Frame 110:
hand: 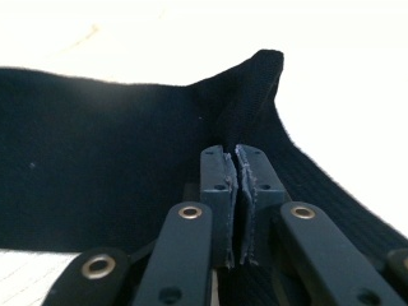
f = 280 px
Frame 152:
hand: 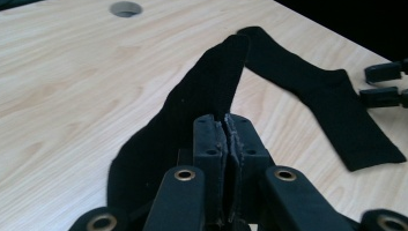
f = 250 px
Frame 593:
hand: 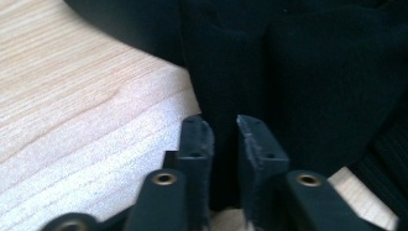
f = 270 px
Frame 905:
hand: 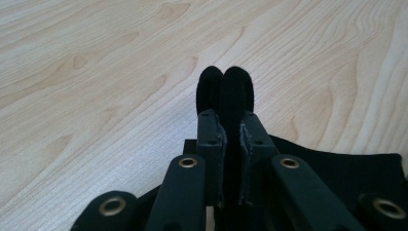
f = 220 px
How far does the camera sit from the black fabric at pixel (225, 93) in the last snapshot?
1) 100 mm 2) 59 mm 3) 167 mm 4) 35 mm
1
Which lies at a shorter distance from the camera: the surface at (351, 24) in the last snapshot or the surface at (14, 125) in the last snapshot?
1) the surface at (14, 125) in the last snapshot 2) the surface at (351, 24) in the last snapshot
1
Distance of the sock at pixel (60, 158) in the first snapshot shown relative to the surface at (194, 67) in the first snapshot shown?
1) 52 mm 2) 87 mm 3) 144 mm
2
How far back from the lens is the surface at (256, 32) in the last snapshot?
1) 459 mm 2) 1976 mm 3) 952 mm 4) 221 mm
4
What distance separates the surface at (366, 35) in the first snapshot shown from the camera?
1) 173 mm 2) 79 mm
1
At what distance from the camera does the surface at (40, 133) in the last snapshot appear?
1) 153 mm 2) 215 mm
1
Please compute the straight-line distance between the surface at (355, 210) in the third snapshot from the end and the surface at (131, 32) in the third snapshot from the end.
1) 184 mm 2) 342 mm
2
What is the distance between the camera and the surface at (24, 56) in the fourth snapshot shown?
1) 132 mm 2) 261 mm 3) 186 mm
3
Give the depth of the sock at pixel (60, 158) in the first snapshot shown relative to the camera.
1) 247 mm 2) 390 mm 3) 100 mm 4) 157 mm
3
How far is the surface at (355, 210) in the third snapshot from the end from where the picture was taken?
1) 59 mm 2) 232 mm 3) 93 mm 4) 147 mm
2
